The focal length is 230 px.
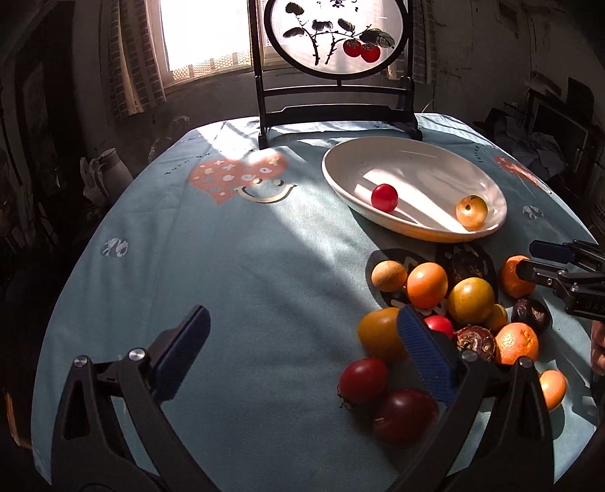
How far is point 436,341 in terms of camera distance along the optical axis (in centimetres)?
7.5

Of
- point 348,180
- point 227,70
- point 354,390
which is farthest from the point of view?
point 227,70

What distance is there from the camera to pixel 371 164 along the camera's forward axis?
1.098 feet

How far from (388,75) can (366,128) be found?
545mm

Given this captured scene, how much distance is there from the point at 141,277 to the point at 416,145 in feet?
1.45

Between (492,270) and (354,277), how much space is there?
0.16m

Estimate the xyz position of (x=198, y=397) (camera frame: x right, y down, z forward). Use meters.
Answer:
(-0.072, 0.108, 0.121)

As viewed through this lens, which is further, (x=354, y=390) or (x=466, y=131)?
(x=466, y=131)

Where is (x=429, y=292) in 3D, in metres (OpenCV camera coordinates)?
(0.093, 0.038, 0.150)

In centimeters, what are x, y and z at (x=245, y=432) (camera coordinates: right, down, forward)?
(-3.6, 12.1, 10.6)

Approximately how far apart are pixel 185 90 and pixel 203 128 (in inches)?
20.85

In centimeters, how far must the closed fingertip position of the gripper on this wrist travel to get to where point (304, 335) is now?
4.4

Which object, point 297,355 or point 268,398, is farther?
point 297,355

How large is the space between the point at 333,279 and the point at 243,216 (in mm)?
129

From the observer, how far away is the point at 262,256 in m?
0.21

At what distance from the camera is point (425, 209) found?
0.807ft

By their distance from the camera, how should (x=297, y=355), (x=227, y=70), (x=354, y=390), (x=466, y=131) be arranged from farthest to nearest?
(x=227, y=70)
(x=466, y=131)
(x=297, y=355)
(x=354, y=390)

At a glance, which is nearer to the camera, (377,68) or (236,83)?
(377,68)

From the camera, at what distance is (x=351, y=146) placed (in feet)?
1.11

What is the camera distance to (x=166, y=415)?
107 mm

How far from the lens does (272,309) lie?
0.571ft

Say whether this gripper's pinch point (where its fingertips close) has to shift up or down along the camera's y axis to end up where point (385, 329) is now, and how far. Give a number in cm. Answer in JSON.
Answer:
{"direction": "down", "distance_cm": 1.9}

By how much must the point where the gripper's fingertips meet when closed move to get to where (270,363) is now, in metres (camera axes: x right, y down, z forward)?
(-0.022, 0.050, 0.012)

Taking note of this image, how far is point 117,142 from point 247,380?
1423 mm

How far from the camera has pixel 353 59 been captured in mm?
375

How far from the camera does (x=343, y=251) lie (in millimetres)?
214

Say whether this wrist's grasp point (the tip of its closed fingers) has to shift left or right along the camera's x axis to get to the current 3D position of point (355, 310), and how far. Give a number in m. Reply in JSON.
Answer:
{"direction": "right", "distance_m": 0.041}
